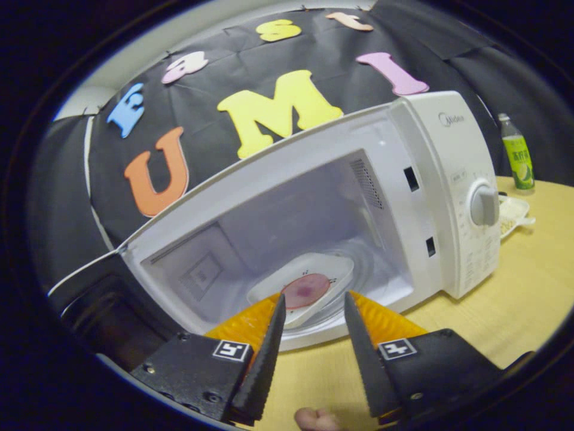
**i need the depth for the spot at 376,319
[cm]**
8.9 centimetres

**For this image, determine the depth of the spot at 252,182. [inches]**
6.0 inches

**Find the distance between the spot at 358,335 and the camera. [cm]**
7.9 centimetres

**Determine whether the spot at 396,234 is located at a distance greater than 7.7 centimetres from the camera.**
yes

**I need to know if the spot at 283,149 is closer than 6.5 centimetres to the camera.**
no

